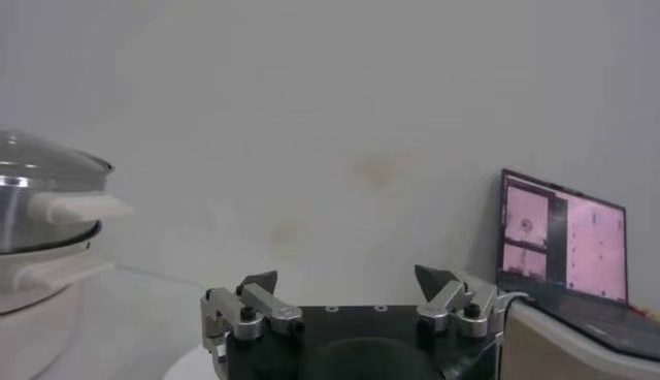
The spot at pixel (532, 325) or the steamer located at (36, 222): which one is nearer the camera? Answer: steamer located at (36, 222)
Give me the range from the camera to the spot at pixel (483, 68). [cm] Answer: 76.4
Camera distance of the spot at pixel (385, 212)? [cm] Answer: 74.2
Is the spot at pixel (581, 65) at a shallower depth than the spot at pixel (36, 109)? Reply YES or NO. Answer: NO.
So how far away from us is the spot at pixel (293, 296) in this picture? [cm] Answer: 71.8
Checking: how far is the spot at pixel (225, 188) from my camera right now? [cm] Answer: 68.0
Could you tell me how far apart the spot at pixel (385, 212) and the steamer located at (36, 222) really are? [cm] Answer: 58.2
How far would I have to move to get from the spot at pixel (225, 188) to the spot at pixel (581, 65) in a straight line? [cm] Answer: 86.9
